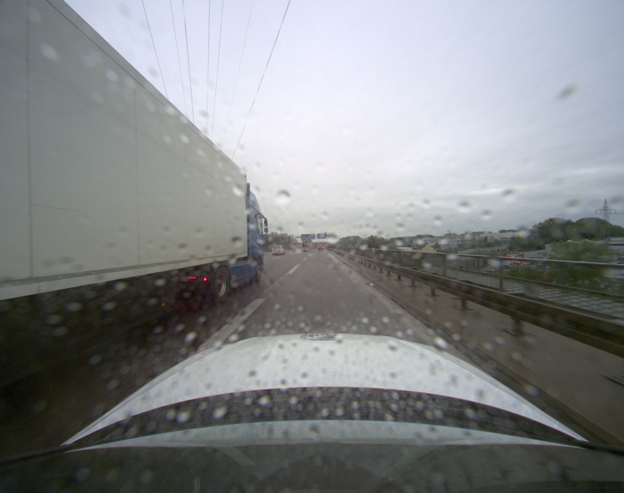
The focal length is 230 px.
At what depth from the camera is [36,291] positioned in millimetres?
2053

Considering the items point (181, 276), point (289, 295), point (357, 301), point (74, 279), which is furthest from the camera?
point (289, 295)

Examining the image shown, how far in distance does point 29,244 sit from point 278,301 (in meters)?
5.04

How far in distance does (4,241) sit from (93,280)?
85 centimetres

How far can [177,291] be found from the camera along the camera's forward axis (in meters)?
3.78

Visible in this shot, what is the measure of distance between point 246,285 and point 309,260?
1515 cm

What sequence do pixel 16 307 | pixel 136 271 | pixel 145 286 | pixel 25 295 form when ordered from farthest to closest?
pixel 145 286, pixel 136 271, pixel 25 295, pixel 16 307

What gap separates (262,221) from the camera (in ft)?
32.2

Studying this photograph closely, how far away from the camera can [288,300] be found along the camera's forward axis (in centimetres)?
662

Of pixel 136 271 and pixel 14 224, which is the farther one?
pixel 136 271

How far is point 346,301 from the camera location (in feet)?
20.9

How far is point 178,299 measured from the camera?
12.6ft

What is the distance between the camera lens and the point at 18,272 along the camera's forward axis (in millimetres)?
1891

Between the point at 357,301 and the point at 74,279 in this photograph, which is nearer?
the point at 74,279

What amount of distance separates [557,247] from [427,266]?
30.9 m

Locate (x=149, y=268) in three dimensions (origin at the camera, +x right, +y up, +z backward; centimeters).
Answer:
(-228, -31, -318)

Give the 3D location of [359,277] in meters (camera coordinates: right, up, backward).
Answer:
(1.96, -1.49, -10.74)

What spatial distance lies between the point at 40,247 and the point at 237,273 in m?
5.44

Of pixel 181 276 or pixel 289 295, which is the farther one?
pixel 289 295

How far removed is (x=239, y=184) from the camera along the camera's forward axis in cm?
794

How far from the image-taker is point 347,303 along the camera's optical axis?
605 centimetres

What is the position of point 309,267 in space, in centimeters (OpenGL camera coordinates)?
(-52, -159, -1696)

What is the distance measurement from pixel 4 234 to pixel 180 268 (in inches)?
80.9
